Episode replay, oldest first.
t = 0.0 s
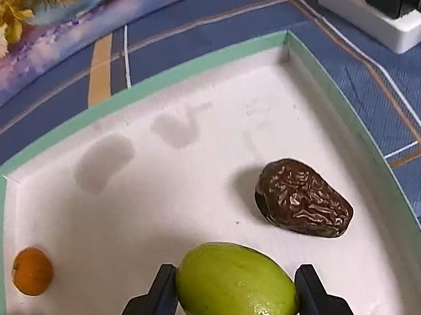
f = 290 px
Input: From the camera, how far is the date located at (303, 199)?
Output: 147 mm
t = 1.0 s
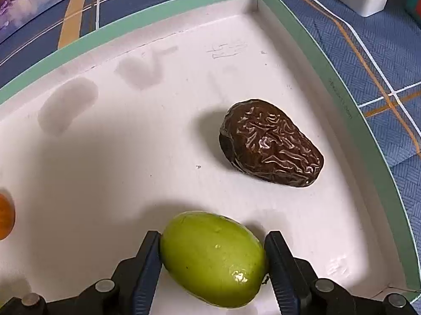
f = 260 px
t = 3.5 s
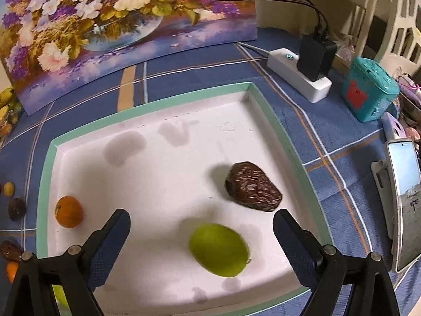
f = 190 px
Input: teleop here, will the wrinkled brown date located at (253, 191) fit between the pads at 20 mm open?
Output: no
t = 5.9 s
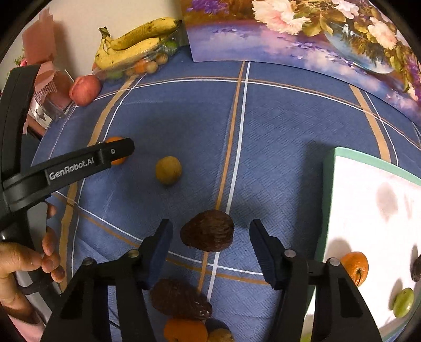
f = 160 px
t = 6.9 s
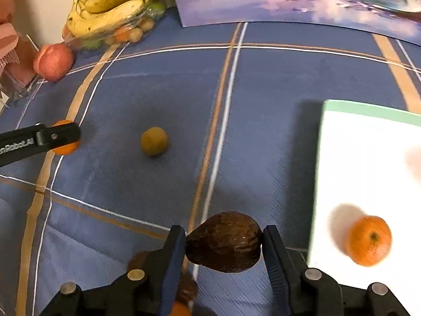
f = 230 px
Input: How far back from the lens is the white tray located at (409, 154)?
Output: 160 mm
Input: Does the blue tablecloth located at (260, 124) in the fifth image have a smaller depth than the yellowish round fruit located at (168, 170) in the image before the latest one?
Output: no
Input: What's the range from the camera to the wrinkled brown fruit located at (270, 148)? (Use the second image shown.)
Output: 116 mm
